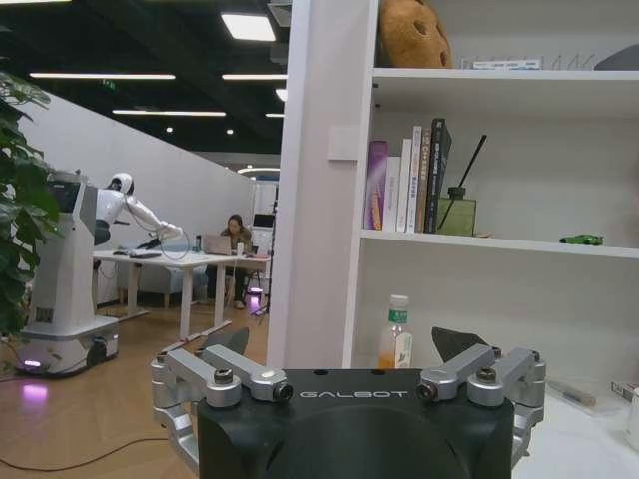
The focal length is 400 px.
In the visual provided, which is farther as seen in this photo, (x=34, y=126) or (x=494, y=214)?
(x=34, y=126)

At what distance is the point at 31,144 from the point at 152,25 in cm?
222.2

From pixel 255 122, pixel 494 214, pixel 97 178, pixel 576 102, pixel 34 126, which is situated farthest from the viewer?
pixel 255 122

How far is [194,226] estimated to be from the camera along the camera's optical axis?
578.7 centimetres

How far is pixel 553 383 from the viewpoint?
2.975 ft

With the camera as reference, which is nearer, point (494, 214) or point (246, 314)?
point (494, 214)

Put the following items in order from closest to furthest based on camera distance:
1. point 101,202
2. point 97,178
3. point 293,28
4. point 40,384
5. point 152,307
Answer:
point 293,28
point 40,384
point 101,202
point 97,178
point 152,307

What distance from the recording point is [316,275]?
1119 mm

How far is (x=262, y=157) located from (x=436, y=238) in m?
5.851

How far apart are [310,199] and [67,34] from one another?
6.643 metres

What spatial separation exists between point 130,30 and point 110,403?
4.597m

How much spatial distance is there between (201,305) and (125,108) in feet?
13.909

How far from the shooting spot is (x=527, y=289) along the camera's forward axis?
100.6 centimetres

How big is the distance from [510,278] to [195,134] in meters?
6.705

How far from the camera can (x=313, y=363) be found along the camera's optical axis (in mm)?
1116

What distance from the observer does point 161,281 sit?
4.550 metres

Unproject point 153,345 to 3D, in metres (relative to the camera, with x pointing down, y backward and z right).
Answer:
(0.862, -3.299, -1.390)

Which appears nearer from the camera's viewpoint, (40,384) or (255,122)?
(40,384)

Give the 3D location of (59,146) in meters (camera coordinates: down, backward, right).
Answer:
(-0.948, -3.771, -2.499)

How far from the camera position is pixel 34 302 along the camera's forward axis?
8.219 ft

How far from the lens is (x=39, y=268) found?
8.261ft

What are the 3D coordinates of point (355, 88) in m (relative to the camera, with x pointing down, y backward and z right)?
(-0.434, -1.085, 0.106)

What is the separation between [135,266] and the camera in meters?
3.994
